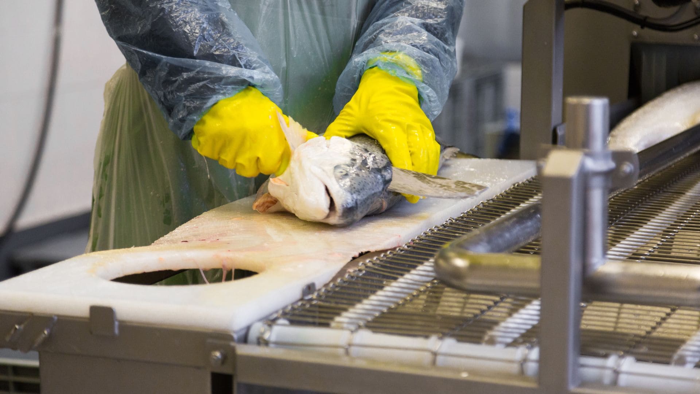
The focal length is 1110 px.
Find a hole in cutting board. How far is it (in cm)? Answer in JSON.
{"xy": [183, 277], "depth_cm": 146.1}
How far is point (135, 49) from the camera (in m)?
1.382
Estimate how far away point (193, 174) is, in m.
1.562
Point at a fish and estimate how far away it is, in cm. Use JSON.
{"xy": [332, 178], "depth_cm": 129.9}
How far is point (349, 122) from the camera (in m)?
1.465
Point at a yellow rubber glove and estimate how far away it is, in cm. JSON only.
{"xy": [390, 122], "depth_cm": 142.3}
